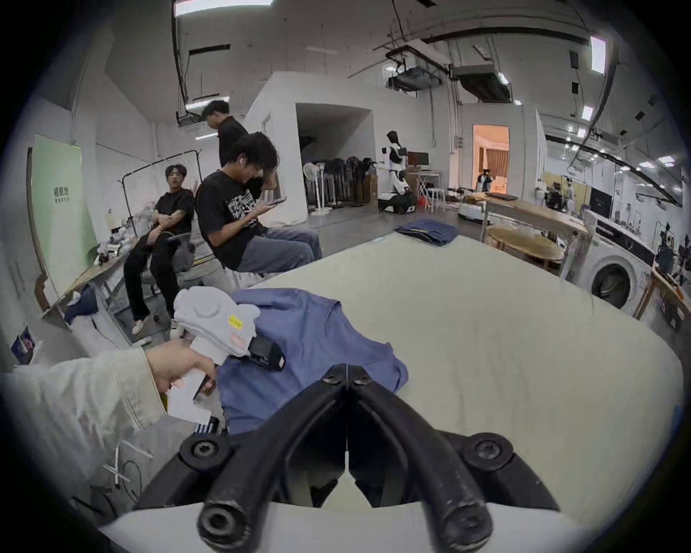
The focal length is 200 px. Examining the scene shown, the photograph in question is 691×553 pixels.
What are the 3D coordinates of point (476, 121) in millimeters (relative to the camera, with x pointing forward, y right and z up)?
(3973, 3791, 4503)

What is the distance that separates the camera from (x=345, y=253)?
0.817 m

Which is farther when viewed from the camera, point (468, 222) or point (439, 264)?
point (468, 222)

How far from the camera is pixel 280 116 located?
9.545ft

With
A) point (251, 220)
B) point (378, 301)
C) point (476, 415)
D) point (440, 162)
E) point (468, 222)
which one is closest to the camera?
point (476, 415)

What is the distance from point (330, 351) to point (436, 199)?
14.994ft

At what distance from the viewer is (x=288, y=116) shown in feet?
9.806

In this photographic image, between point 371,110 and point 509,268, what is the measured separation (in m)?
5.043

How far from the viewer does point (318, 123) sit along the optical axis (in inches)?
183.32

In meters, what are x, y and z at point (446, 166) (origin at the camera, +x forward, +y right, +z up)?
(4.841, 2.892, 3.152)

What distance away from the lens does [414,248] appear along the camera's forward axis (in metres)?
0.826

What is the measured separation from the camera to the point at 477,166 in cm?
478.6

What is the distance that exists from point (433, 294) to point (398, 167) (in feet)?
11.688

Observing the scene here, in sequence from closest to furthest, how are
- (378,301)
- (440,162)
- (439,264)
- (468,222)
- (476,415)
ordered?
(476,415)
(378,301)
(439,264)
(468,222)
(440,162)

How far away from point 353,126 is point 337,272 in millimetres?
5420

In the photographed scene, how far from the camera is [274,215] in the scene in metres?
3.533

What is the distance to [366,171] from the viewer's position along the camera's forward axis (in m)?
4.282

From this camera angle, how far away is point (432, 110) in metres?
4.345

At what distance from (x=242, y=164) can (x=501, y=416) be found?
1.402m

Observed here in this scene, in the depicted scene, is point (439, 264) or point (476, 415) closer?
point (476, 415)

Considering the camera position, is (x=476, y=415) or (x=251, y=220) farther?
(x=251, y=220)

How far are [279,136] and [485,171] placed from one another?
3720 millimetres

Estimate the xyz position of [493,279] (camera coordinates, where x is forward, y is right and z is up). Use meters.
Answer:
(0.600, 0.520, -0.011)
